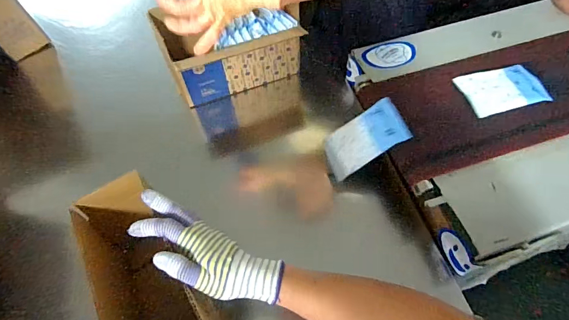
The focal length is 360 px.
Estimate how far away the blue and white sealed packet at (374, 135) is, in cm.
59.9
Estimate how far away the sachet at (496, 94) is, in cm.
60.6
